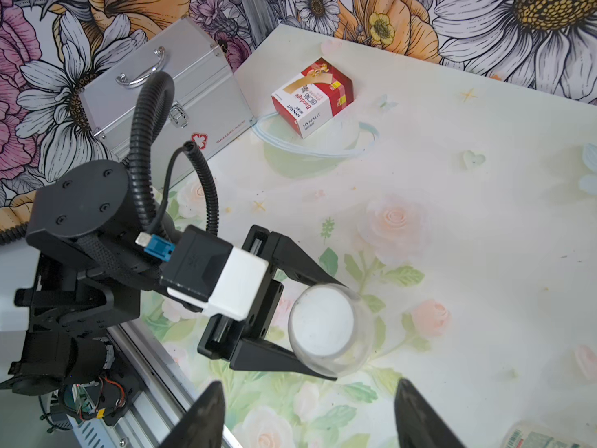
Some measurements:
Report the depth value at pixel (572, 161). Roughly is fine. 0.40 meters.
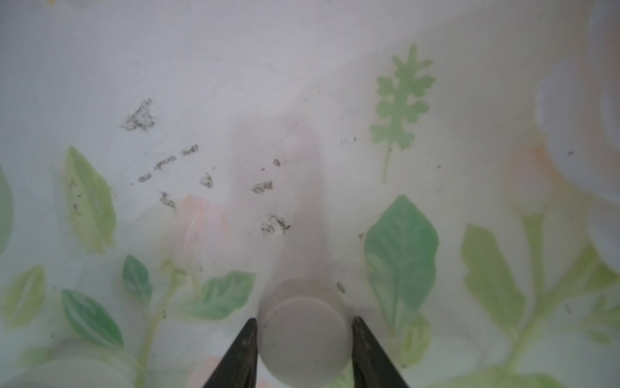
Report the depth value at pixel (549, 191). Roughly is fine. 0.08 meters.
